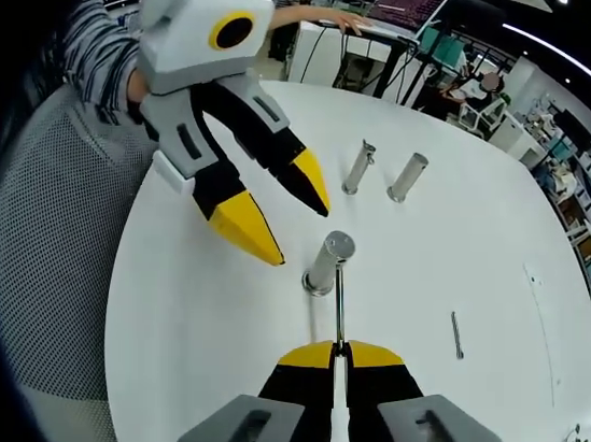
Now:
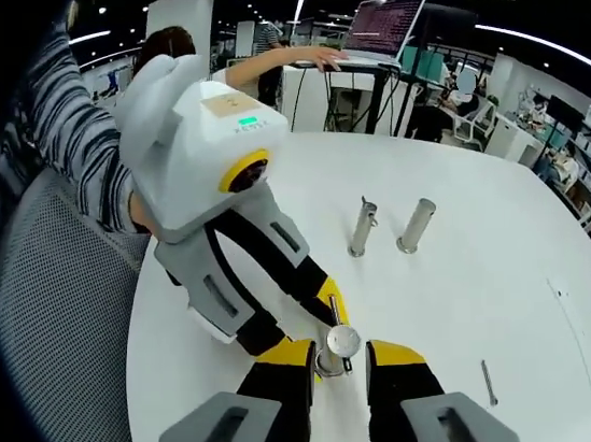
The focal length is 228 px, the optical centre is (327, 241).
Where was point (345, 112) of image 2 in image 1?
[354, 78]
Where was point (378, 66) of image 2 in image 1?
[397, 38]
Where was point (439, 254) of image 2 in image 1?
[425, 209]
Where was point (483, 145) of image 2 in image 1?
[486, 137]
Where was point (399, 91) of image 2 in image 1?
[413, 67]
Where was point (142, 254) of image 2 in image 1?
[141, 176]
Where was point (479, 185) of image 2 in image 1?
[473, 164]
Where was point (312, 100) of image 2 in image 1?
[324, 61]
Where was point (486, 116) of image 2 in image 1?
[494, 111]
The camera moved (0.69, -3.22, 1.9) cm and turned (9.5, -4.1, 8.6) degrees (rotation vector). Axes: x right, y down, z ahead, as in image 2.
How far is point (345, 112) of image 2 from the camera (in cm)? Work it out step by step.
In image 1: (354, 78)
Lens distortion: too large to triangulate
Estimated depth ≈ 213.2 cm
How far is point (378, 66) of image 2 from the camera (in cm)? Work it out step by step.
In image 1: (397, 38)
Lens distortion: too large to triangulate
Estimated depth ≈ 38.8 cm
